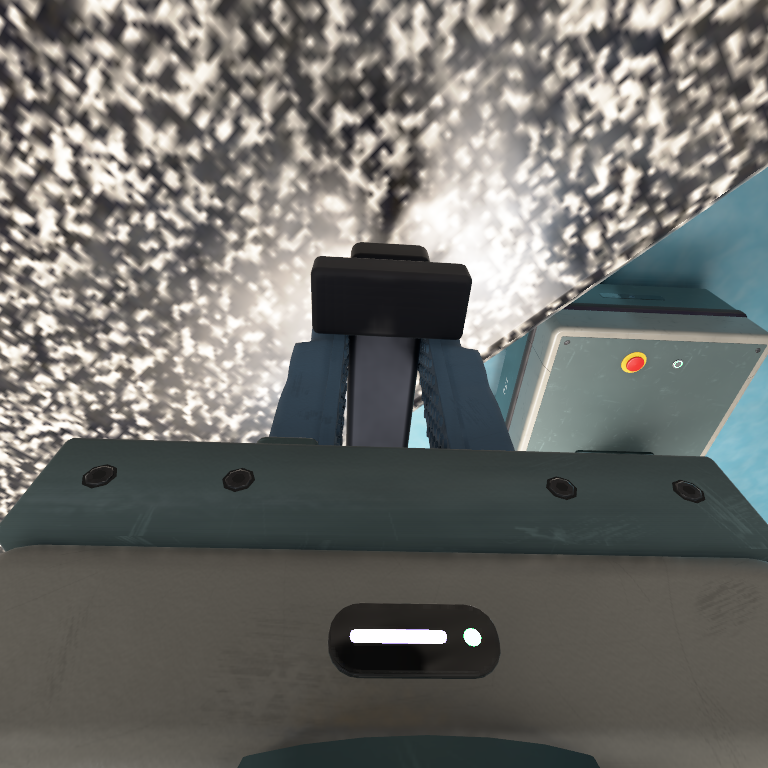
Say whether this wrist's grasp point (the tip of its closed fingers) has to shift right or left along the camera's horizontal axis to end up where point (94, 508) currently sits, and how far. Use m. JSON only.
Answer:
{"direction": "left", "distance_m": 0.041}

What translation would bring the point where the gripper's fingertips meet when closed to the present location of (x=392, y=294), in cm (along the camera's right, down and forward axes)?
(0.2, -0.5, -3.6)

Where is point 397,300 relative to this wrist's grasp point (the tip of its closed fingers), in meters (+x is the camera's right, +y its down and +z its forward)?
(0.004, -0.003, -0.035)

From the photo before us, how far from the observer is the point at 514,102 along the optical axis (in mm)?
208

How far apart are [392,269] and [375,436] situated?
0.07m

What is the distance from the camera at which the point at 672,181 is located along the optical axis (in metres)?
0.23

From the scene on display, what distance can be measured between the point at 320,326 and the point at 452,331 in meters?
0.04

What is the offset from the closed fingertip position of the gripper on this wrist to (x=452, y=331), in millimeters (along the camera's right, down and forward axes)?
(20, 4, -29)

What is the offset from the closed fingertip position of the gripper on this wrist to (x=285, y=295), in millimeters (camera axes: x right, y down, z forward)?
(-55, -30, 97)

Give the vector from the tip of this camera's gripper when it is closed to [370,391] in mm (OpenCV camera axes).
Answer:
(-5, 22, -3)

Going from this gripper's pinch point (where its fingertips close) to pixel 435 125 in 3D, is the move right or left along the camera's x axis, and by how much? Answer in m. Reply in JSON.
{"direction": "right", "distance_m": 0.024}

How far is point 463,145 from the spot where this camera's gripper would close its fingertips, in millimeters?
114

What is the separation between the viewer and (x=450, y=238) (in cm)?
24.3

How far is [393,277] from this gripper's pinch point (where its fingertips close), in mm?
40

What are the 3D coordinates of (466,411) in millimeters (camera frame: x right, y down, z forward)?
(19, 6, 108)

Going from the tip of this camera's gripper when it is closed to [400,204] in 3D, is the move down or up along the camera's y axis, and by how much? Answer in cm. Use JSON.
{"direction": "up", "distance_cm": 7.1}

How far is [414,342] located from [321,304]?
0.04 metres

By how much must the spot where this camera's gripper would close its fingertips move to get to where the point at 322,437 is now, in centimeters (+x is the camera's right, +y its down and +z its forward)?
(-1.3, 3.1, -6.3)

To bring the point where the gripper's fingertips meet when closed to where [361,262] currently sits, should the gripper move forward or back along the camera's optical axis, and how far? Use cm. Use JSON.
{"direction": "back", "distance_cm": 3.5}

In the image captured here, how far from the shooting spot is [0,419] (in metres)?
0.31
